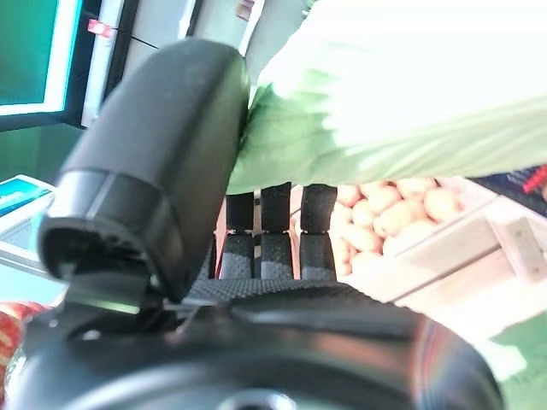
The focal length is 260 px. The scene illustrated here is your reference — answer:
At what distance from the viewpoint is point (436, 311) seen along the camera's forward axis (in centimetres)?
39.4

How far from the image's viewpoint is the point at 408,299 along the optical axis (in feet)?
1.335

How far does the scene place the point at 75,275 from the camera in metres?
0.055

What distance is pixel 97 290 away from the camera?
0.054m

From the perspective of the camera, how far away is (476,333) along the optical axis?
341mm

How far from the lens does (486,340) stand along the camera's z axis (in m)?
0.327

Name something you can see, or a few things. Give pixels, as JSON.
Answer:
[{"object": "cabbage leaves", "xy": [402, 110]}]
